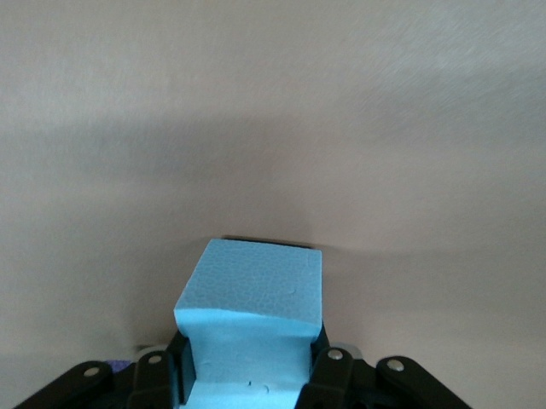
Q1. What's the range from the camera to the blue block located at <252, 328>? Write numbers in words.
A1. one hundred twenty-three millimetres

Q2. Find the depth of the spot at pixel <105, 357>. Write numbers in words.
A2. two hundred eighteen millimetres

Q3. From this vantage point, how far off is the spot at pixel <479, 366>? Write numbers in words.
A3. one hundred ninety-four millimetres

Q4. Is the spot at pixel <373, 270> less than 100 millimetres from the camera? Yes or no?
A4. no

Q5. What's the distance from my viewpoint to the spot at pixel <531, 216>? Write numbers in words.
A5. one hundred sixty-six millimetres

